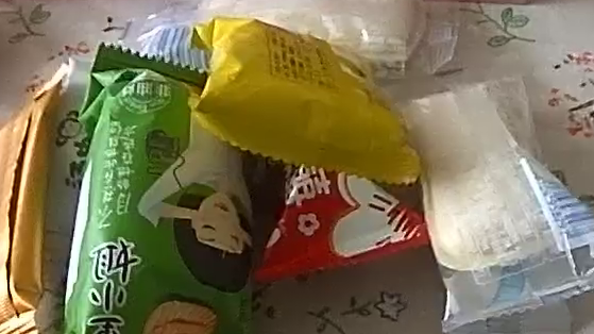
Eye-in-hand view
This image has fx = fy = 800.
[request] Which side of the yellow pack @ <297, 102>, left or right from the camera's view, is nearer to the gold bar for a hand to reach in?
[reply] Left.
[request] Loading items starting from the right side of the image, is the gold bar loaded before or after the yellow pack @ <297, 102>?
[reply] After.
